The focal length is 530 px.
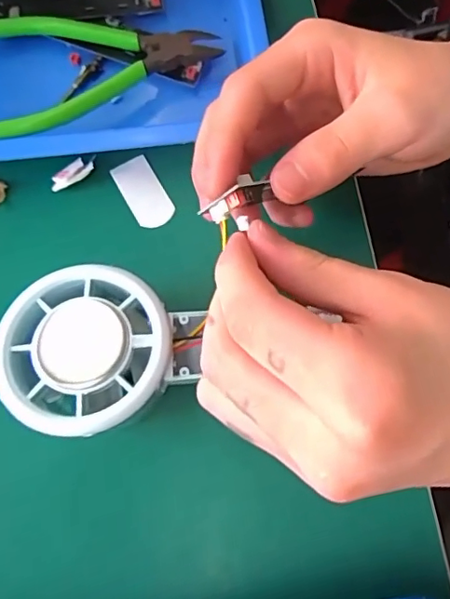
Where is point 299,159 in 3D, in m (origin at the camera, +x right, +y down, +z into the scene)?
(0.028, -0.053, 0.188)

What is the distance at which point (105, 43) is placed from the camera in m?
0.273

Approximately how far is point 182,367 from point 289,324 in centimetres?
7.3

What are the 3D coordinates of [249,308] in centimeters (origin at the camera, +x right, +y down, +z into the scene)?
(0.8, 0.1, 16.1)

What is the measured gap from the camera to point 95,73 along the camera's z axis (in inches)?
11.10

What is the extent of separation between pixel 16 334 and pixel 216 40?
18.0 centimetres

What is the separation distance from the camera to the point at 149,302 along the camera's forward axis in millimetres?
204

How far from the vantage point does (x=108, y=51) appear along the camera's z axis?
10.89 inches

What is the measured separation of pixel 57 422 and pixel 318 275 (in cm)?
9.8

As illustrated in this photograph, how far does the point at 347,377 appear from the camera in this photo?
14.4 cm

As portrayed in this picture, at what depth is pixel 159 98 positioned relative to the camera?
291 millimetres

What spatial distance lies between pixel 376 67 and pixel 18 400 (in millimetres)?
175

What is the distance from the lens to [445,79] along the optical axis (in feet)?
0.632

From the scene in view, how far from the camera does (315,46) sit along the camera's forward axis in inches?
7.41

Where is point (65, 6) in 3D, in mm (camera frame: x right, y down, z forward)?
(-88, -164, 283)

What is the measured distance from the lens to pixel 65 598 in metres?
0.248
